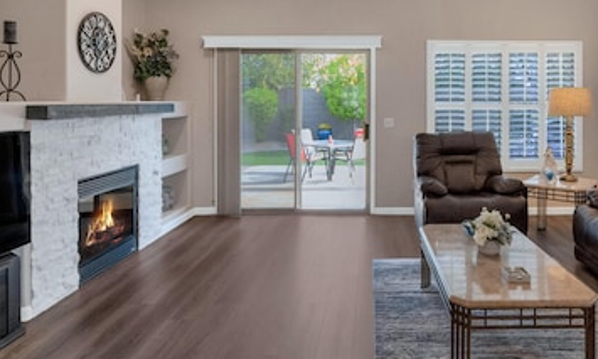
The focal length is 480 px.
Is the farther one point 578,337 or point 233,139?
point 233,139

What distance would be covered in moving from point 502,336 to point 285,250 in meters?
2.43

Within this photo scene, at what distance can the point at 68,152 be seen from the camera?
4008 mm

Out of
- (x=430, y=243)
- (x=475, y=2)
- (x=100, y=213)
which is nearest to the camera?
(x=430, y=243)

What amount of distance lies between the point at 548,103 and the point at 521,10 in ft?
4.21

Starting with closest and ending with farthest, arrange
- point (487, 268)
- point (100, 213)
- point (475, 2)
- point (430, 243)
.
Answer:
point (487, 268) < point (430, 243) < point (100, 213) < point (475, 2)

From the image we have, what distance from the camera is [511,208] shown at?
439 centimetres

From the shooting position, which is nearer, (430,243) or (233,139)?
(430,243)

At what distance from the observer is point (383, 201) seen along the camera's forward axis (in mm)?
6187

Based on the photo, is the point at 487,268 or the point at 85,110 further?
the point at 85,110

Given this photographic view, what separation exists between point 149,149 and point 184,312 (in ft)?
7.19

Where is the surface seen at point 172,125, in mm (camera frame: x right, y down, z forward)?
(-1517, -700, 6387)

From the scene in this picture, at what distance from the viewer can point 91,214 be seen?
14.8 ft

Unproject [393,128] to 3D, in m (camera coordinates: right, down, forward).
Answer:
(1.22, -0.65, 6.04)

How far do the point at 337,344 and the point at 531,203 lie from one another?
170 inches

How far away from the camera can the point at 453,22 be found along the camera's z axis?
226 inches

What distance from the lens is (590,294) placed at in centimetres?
213

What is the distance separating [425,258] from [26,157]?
9.13 ft

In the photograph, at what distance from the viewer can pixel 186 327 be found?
11.0 feet

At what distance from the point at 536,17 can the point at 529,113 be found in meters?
1.22

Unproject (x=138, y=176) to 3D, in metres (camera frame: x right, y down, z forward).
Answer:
(-1.50, -0.06, 5.10)

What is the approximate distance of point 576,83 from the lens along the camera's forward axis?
18.2 feet

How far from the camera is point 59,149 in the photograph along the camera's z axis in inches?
154
